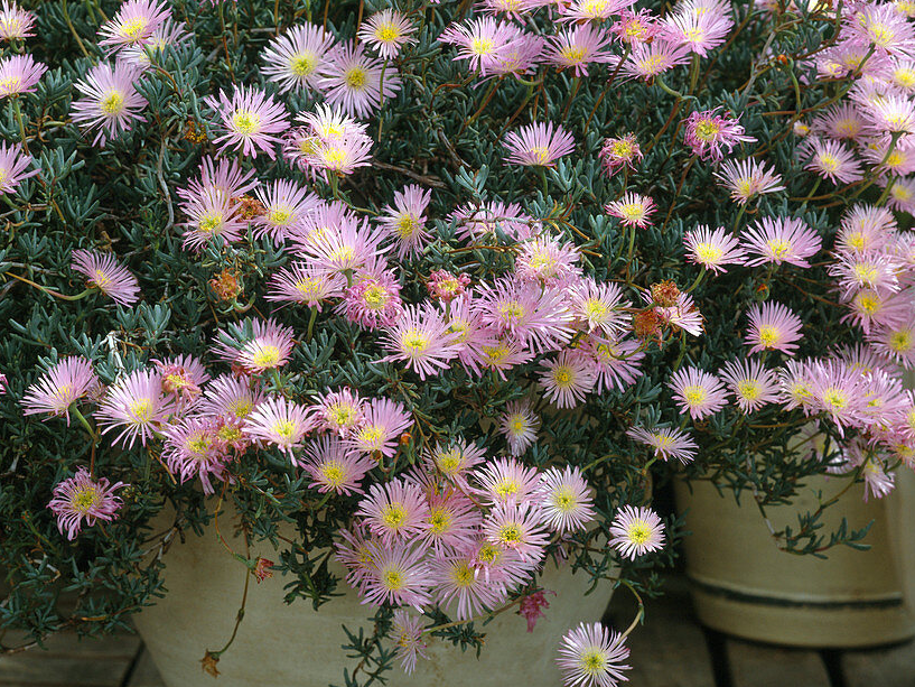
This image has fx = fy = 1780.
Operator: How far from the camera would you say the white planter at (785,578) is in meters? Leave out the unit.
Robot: 1.158
